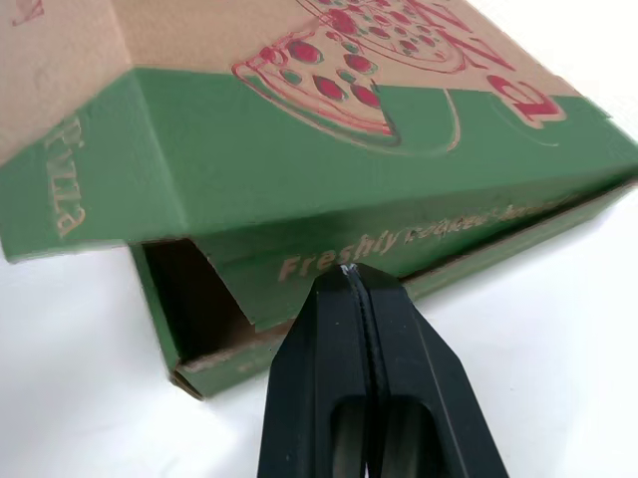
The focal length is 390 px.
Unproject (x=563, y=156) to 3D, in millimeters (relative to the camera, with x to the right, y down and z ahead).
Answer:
(92, -32, 146)

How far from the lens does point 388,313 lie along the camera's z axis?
0.07 metres

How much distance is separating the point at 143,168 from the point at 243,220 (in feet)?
0.07

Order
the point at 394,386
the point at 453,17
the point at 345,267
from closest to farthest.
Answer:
the point at 394,386, the point at 345,267, the point at 453,17

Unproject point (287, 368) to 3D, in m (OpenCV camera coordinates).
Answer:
(-0.006, 0.022, 0.066)

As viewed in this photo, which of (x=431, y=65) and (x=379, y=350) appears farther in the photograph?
(x=431, y=65)

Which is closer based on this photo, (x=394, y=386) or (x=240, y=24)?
(x=394, y=386)

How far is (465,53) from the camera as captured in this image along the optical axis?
17.3cm

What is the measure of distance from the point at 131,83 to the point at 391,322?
71mm

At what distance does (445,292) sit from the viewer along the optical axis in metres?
0.18

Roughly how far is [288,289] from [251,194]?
0.04 metres

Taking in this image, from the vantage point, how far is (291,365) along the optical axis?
0.218ft

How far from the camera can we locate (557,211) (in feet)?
0.55

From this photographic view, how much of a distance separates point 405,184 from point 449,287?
101mm

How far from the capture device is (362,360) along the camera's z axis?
6.3 centimetres

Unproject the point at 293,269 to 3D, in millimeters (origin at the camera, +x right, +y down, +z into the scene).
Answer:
(-7, 7, 94)

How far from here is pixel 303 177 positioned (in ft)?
0.27

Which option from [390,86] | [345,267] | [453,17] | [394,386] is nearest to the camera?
[394,386]

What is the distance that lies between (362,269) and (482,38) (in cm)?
17.4

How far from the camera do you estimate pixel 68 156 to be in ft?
0.26

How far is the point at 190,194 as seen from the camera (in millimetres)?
69

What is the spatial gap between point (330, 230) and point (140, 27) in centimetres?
6.6
